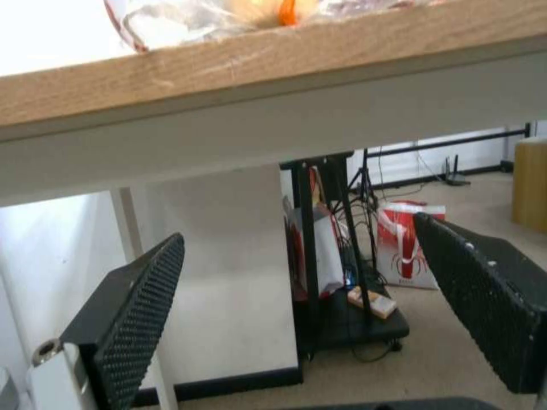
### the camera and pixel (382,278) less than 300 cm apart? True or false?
true

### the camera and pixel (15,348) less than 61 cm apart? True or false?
false

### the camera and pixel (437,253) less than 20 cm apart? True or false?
true

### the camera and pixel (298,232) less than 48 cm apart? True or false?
false

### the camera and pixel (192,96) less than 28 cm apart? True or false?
true

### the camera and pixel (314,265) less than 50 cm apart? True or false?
false

